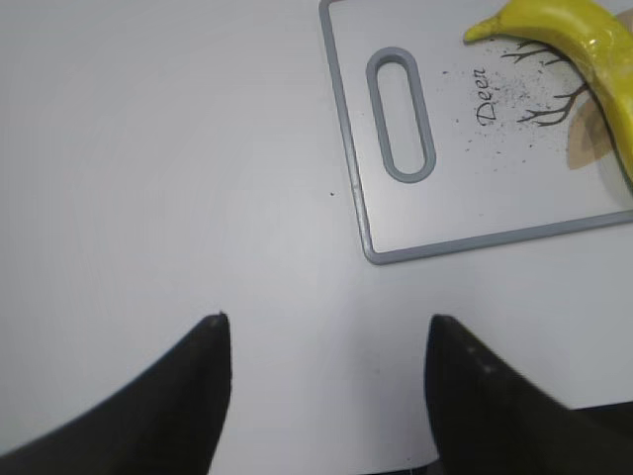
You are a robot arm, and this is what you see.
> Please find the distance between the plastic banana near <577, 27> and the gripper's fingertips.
33.4 cm from the fingertips.
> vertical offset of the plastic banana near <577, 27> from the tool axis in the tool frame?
Move 8.1 cm up.
